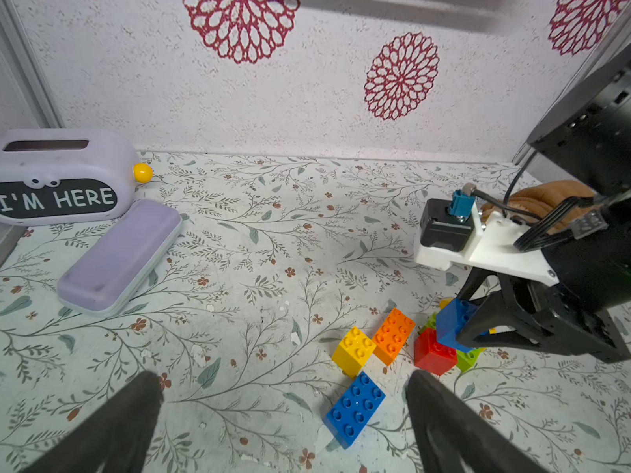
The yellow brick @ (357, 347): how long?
Around 47 mm
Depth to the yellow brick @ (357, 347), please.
Around 290 mm
